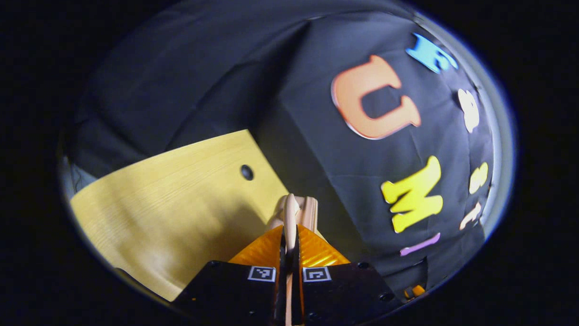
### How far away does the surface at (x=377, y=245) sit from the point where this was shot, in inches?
21.5 inches

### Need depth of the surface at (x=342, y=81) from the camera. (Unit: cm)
35.3 centimeters

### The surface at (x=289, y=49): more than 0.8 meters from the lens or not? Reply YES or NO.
NO

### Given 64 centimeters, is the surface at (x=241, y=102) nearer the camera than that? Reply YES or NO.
YES

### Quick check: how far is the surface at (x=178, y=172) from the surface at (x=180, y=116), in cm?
34.1 centimeters

